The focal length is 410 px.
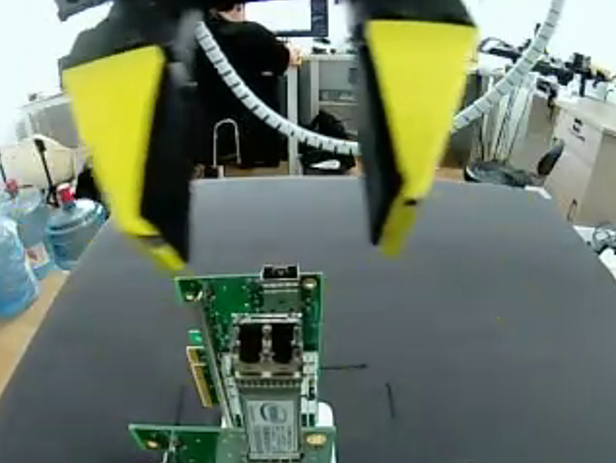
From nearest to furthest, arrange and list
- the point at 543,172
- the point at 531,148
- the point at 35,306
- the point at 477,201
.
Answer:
the point at 477,201, the point at 543,172, the point at 35,306, the point at 531,148

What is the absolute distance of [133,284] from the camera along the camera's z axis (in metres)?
0.410

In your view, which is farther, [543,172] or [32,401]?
[543,172]

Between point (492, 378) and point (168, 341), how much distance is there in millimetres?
287

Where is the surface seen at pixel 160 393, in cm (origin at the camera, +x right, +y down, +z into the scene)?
(-11.8, 12.4, 29.0)

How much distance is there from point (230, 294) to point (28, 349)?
0.297 m

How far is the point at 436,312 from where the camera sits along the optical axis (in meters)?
0.375

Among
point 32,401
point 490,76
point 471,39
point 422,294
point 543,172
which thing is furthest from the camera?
point 490,76

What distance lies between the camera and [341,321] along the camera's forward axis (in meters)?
0.363

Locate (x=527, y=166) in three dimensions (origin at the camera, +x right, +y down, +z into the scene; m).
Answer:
(1.271, -0.443, 2.149)

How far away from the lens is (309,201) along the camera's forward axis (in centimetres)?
56.2

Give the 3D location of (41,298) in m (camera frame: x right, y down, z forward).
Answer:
(-1.212, 0.242, 1.566)

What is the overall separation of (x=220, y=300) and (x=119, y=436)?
17.1 centimetres

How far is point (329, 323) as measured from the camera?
14.22 inches

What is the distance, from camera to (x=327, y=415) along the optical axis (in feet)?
0.887

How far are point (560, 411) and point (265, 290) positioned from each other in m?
0.279

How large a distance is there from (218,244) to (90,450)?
28.0 cm

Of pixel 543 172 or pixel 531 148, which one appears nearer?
pixel 543 172

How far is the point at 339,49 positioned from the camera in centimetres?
236.6

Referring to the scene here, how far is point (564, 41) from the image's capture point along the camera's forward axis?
2361mm

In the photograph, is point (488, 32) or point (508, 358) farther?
point (488, 32)

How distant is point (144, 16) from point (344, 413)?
10.86 inches

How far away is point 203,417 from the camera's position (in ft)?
0.896
